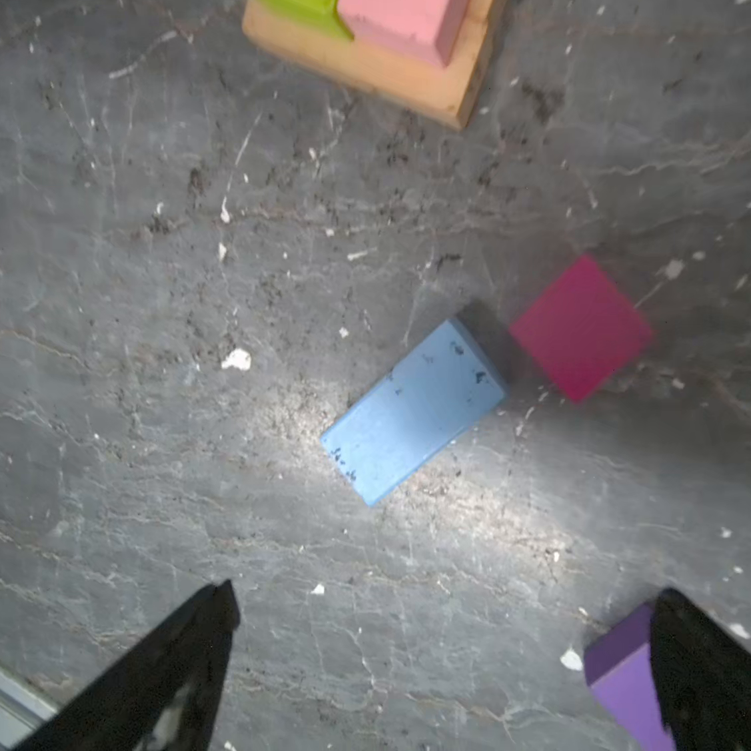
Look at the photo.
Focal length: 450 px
> Scanning this photo from top to bottom, which of the purple cube seen at column 617, row 658 or the pink block seen at column 582, row 330 do you reach last?
the purple cube
> To tow the purple cube seen at column 617, row 658 closer to the centre of the photo, which side of it should the rope be tied to, right or left?
left
